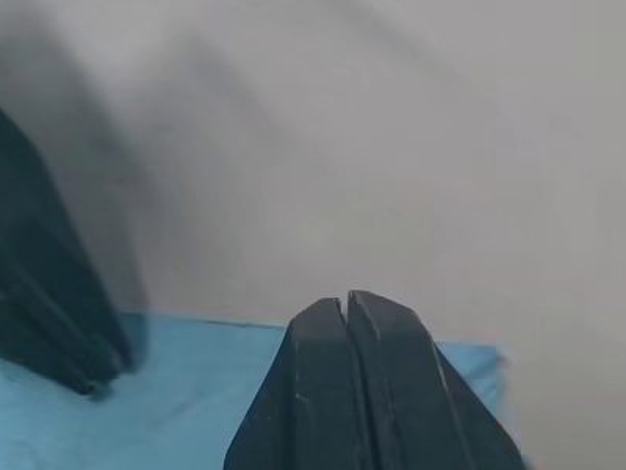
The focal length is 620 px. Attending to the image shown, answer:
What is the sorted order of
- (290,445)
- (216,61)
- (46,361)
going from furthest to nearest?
(216,61) → (46,361) → (290,445)

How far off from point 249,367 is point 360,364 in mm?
37

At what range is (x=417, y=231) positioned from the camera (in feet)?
0.402

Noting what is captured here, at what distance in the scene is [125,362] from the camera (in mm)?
108

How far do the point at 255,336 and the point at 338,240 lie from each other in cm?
2.6

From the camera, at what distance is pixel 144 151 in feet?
0.470

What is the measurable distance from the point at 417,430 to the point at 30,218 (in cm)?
7.3

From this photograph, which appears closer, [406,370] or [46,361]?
[406,370]

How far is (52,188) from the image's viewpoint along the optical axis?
10.7 centimetres

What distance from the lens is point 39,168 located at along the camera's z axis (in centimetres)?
10.8

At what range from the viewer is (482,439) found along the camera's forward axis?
2.56 inches

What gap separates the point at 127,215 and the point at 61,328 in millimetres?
40

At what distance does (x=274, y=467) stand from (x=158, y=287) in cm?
6.7

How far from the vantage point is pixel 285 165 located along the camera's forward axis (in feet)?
0.443

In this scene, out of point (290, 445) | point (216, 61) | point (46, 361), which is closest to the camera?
point (290, 445)

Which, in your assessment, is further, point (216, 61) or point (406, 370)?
point (216, 61)

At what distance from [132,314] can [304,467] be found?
67mm

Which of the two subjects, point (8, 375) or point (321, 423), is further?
point (8, 375)

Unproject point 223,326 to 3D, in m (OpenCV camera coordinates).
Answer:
(-0.017, 0.017, 0.114)

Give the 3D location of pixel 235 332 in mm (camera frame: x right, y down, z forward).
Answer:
(-14, 18, 112)

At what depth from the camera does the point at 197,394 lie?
0.103 metres

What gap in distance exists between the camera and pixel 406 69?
0.147 meters

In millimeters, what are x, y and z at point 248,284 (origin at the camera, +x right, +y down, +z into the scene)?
(-13, 10, 120)
